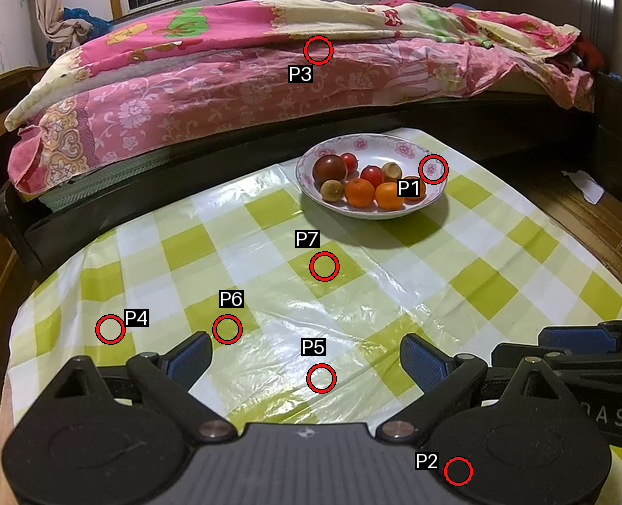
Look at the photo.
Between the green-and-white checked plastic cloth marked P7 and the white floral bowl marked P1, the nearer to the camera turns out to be the green-and-white checked plastic cloth.
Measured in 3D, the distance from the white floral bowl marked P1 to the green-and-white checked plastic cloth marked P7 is 197 mm.
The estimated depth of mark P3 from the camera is 399 mm.
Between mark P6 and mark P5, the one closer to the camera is mark P5.
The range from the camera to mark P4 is 252 mm.
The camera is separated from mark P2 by 42 mm.
